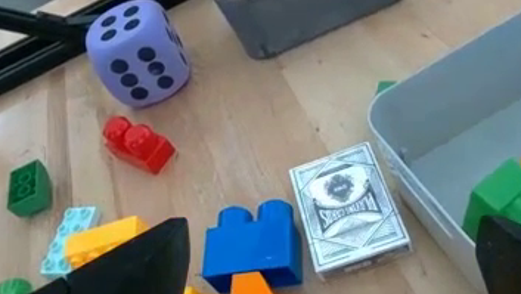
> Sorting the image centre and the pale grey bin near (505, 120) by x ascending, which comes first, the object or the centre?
the centre
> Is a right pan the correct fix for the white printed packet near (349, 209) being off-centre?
yes
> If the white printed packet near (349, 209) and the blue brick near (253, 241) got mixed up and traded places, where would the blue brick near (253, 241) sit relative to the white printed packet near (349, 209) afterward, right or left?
right
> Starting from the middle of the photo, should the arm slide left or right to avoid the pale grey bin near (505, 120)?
left
